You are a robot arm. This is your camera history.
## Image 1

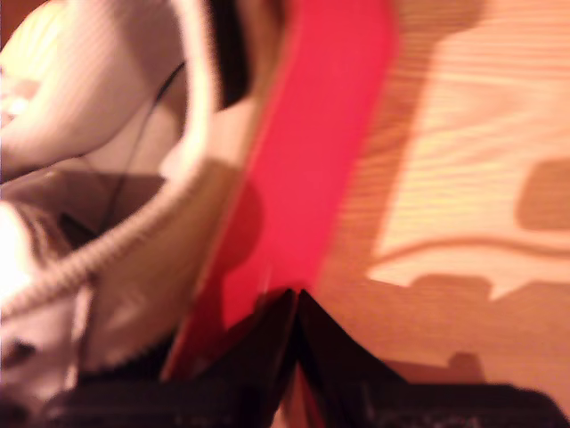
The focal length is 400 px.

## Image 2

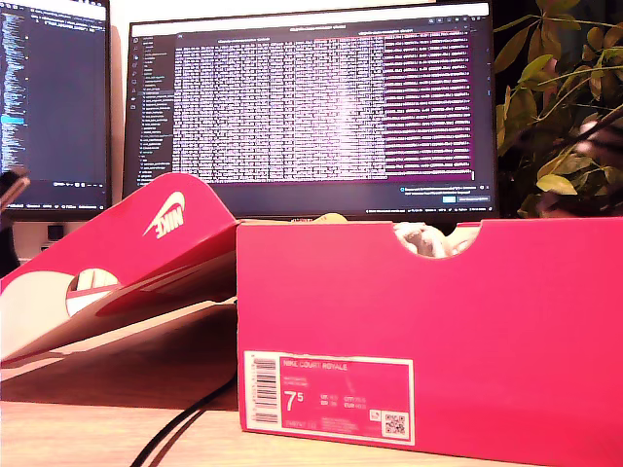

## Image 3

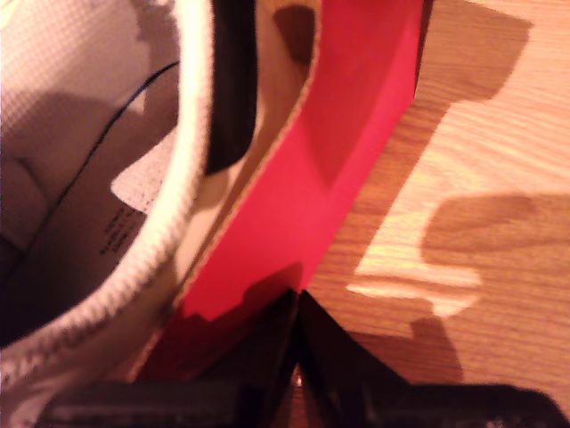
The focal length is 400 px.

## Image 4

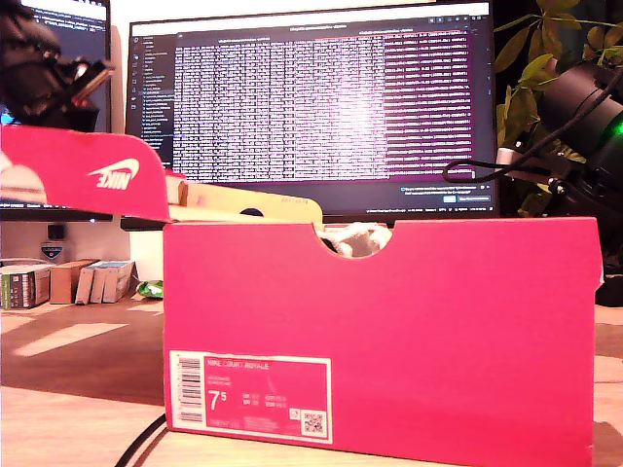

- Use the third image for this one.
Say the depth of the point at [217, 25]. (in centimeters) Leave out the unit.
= 7.1
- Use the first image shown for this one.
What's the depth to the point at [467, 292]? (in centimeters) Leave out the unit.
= 14.8
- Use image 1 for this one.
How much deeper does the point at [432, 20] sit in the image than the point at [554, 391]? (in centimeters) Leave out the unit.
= 5.3
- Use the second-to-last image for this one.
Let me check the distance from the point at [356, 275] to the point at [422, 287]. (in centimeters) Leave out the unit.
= 2.4
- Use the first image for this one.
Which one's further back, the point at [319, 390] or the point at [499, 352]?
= point at [499, 352]
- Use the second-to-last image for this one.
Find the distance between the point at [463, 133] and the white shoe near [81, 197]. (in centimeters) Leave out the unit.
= 16.0
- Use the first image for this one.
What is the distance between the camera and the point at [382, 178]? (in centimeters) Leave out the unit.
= 17.1
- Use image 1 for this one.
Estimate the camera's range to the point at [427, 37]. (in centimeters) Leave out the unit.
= 18.2
